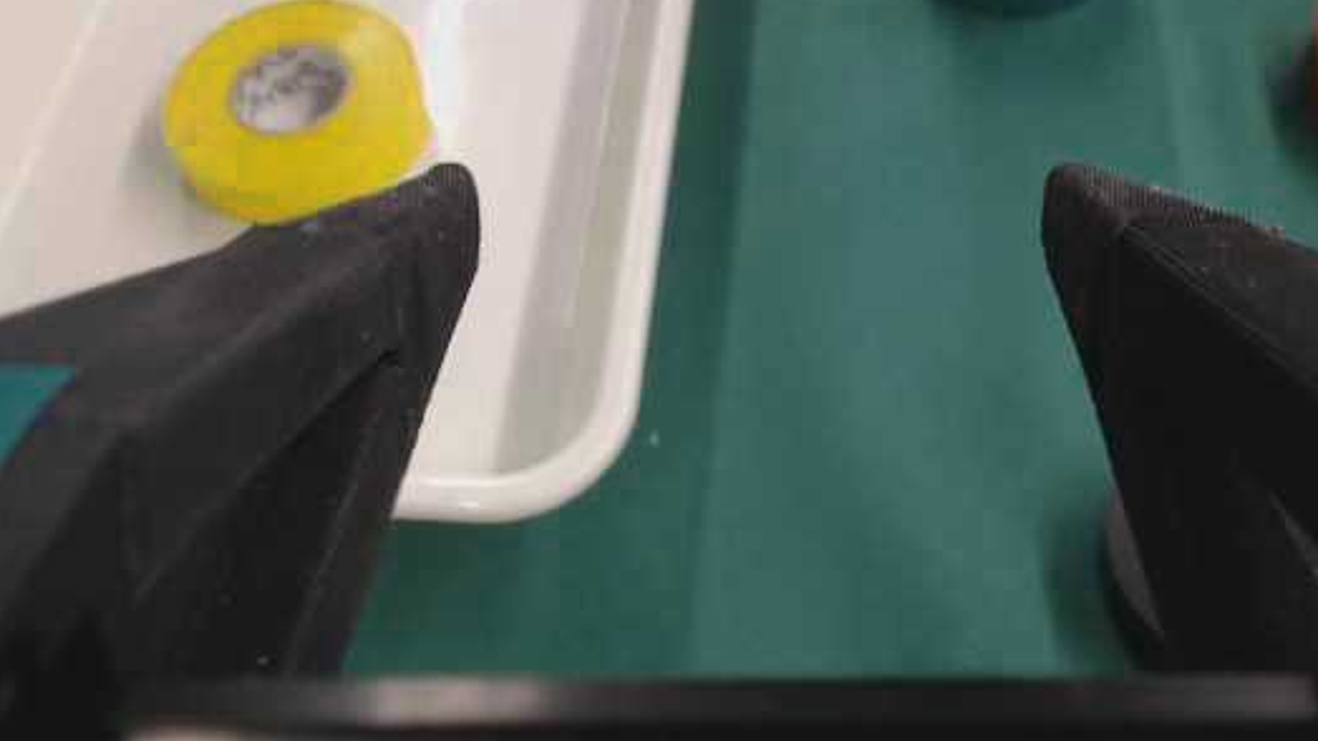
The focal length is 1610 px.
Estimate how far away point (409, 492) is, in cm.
37.5
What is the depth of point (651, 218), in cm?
42.2
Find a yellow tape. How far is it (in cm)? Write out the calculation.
Location: (293, 119)
Edges: (170, 151), (413, 67)
Size in pixels = √((413 − 170)² + (151 − 67)²) = 257 px
Actual size ≈ 7.4 cm
Distance = focal length × actual size / size in pixels = 1610 × 7.4 / 257 = 46.4 cm
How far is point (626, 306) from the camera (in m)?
0.406
